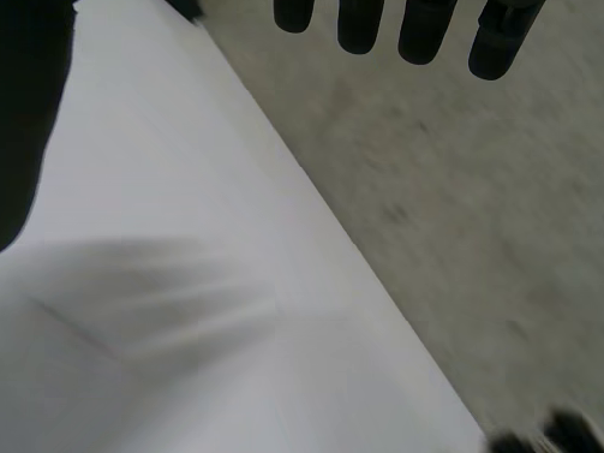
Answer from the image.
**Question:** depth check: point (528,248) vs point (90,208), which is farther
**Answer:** Probably point (528,248).

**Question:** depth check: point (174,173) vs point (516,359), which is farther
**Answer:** Probably point (516,359).

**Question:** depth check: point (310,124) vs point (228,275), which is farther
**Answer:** Probably point (310,124).

